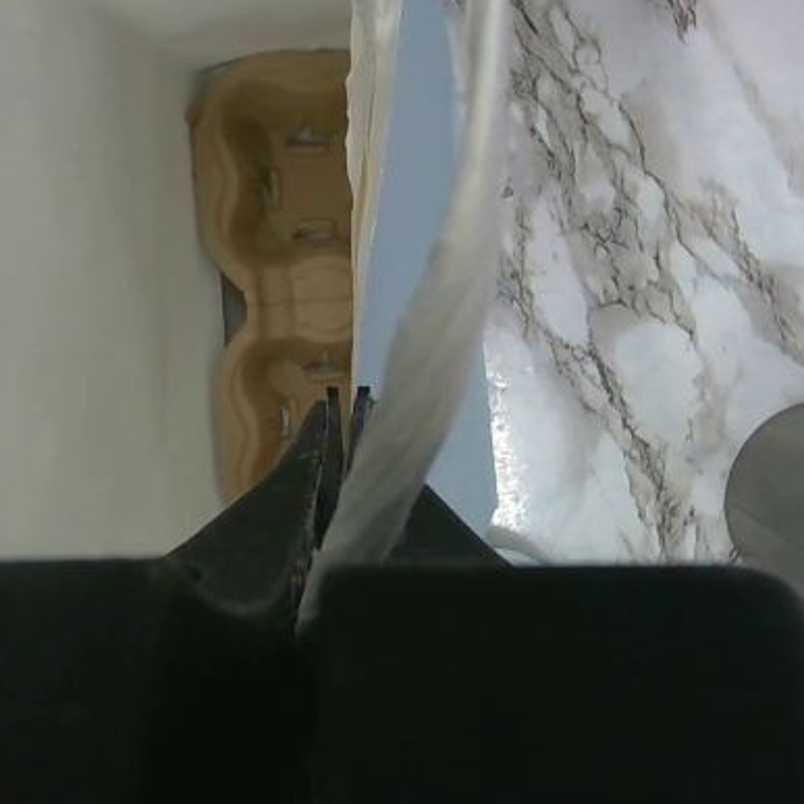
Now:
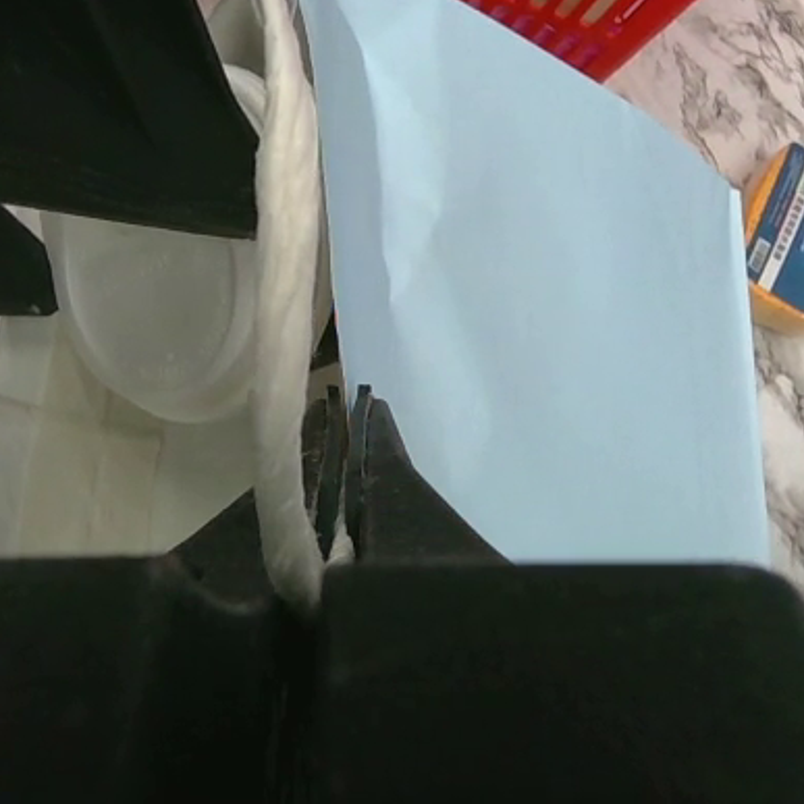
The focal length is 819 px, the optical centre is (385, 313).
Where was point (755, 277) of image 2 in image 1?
out of view
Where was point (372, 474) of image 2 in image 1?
on the gripper
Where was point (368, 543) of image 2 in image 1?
on the gripper
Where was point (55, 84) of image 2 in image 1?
out of view
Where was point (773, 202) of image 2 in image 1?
out of view
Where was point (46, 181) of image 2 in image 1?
moved
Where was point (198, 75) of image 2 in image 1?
moved
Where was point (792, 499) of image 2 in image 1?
out of view
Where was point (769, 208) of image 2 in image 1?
out of view
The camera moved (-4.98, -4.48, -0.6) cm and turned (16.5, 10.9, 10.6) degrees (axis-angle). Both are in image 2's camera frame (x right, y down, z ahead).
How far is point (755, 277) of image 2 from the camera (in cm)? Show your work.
Match in image 1: out of view, so can't triangulate
Estimated depth ≈ 45.6 cm
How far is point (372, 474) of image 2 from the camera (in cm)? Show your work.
Match in image 1: it moves with the camera, so can't triangulate
Estimated depth ≈ 10.6 cm
